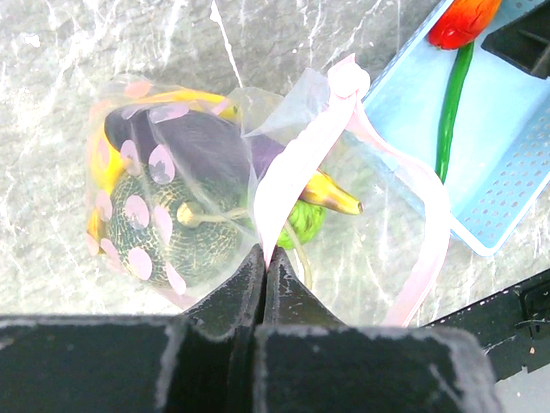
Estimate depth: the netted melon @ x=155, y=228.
approximately 10.6 inches
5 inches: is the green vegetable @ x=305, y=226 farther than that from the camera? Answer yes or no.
yes
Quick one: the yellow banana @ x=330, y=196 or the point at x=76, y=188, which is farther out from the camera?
the point at x=76, y=188
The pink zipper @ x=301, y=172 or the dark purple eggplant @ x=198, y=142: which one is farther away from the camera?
the dark purple eggplant
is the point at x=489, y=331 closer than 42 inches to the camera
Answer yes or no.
yes
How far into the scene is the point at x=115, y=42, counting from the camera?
approximately 14.8 inches
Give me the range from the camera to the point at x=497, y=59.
approximately 17.9 inches
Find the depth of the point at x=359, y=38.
approximately 16.7 inches
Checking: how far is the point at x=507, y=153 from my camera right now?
approximately 17.9 inches
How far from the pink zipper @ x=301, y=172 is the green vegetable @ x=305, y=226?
approximately 6.2 inches
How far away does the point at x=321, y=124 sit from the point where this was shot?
approximately 6.4 inches
